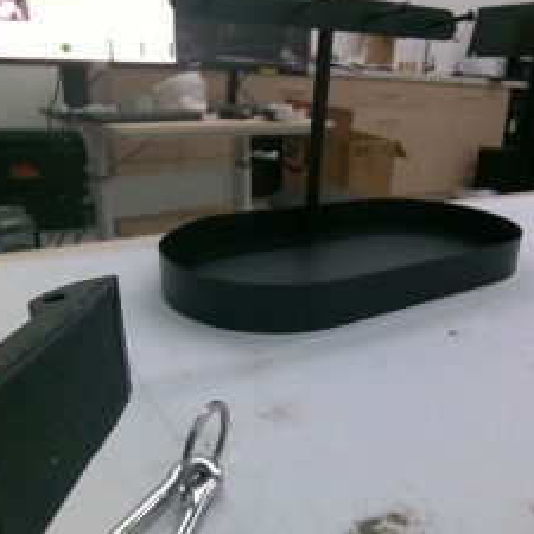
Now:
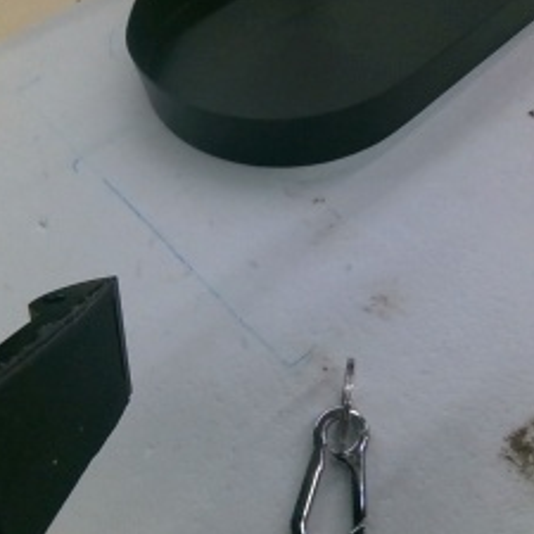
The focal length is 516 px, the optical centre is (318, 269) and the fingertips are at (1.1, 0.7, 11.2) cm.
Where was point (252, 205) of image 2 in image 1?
[204, 346]
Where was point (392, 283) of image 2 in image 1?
[294, 404]
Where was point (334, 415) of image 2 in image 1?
[194, 468]
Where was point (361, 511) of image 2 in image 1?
out of view
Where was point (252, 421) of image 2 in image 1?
[122, 467]
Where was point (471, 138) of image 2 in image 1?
[397, 338]
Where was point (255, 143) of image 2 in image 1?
[224, 306]
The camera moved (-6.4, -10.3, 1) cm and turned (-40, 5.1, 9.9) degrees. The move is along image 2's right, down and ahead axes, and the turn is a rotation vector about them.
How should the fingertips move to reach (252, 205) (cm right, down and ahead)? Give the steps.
Same point in image 1: (204, 346)
Lens distortion: small
With the camera's turn undone = (204, 346) rotated by (40, -5.1, -9.9) degrees = (114, -19)
Shift in y = -19 - 205 = -224 px
Pixels from centre = -19 - 269 = -288 px
Depth = (focal length × move down - pixels from centre × move ahead) / shift = (516 × (-10.3) - (-288) × 1) / (-224) = (-5314.8 - (-288)) / (-224) = -5026.8 / (-224) = 22.4 cm
Right of the camera = (x - centre x) × depth / focal length = (252 - 318) × 22.4 / 516 = -2.9 cm
Down from the camera = (y - centre y) × depth / focal length = (205 - 269) × 22.4 / 516 = -2.8 cm
From the fingertips = (right, down, depth) - fingertips = (-2.9, -2.8, 22.4) - (1.1, 0.7, 11.2) = (-4.0, -3.5, 11.2) cm
Between the fingers? no
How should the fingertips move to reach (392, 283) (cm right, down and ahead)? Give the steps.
Same point in image 1: (294, 404)
Lens distortion: small
With the camera's turn undone = (294, 404) rotated by (40, -5.1, -9.9) degrees = (234, 33)
Shift in y = 33 - 283 = -250 px
Pixels from centre = 33 - 269 = -236 px
Depth = (focal length × move down - pixels from centre × move ahead) / shift = (516 × (-10.3) - (-236) × 1) / (-250) = (-5314.8 - (-236)) / (-250) = -5078.8 / (-250) = 20.3 cm
Right of the camera = (x - centre x) × depth / focal length = (392 - 318) × 20.3 / 516 = 2.9 cm
Down from the camera = (y - centre y) × depth / focal length = (283 - 269) × 20.3 / 516 = 0.6 cm
From the fingertips = (right, down, depth) - fingertips = (2.9, 0.6, 20.3) - (1.1, 0.7, 11.2) = (1.8, -0.1, 9.1) cm
Between the fingers? no
